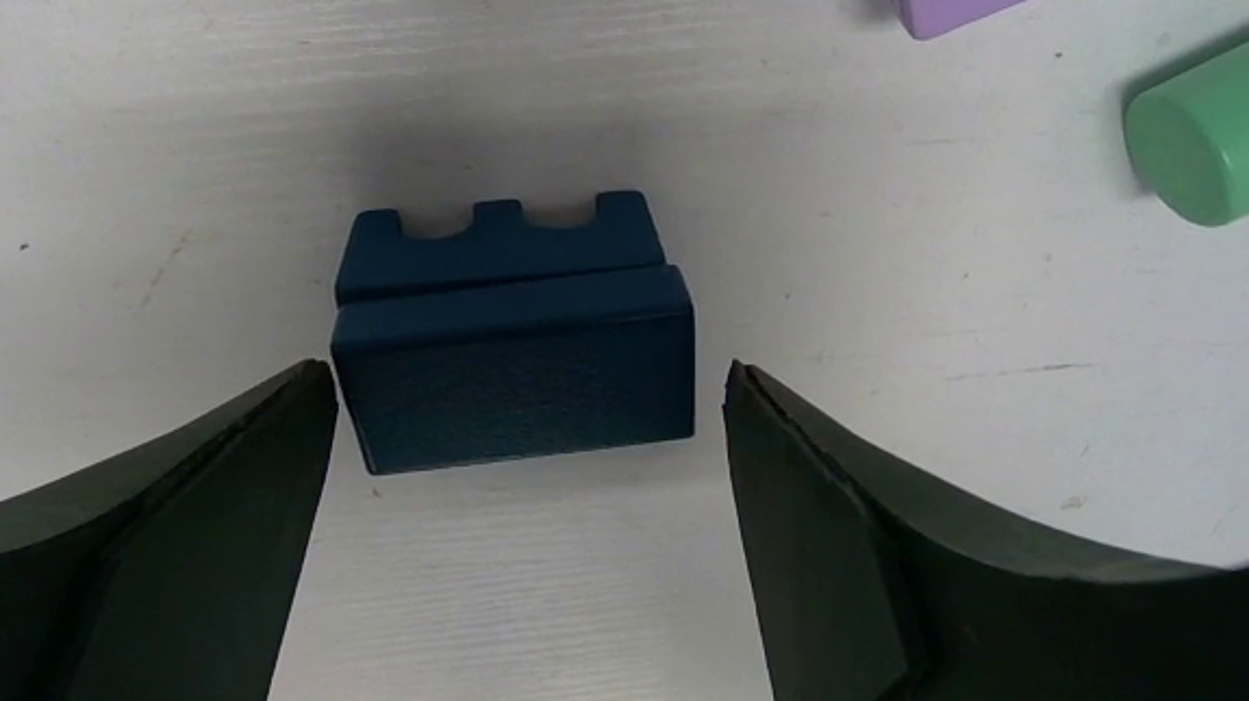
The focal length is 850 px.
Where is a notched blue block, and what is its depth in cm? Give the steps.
Pixel: (509, 337)
Edges: (332, 346), (691, 317)
Size in the image = √((691 − 332)² + (346 − 317)²) = 360 px
Real size ≈ 5.9 cm
Depth = focal length × real size / size in the image = 850 × 5.9 / 360 = 13.9 cm
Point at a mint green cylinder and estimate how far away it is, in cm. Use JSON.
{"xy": [1189, 126], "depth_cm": 15.5}
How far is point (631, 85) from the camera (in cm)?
16.2
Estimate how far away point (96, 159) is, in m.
0.16
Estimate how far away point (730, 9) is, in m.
0.16
